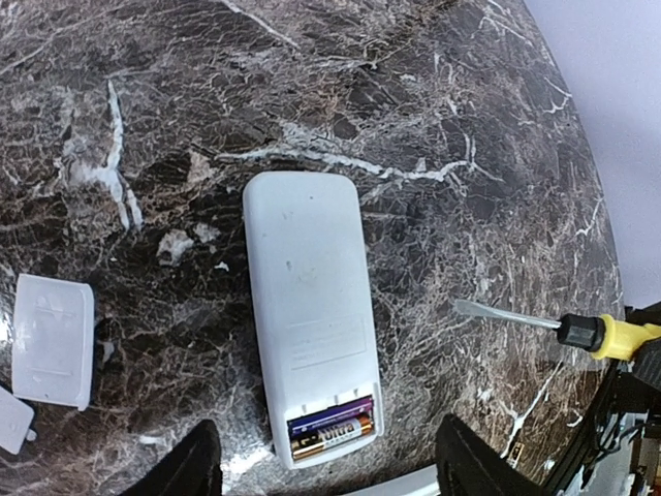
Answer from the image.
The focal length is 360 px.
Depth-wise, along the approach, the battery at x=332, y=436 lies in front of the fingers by 3.6 centimetres.
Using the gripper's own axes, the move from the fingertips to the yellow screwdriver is 11.1 centimetres right, 1.1 centimetres up and 2.2 centimetres forward.
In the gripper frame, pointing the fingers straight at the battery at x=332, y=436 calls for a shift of 0.2 centimetres right and 5.0 centimetres down.
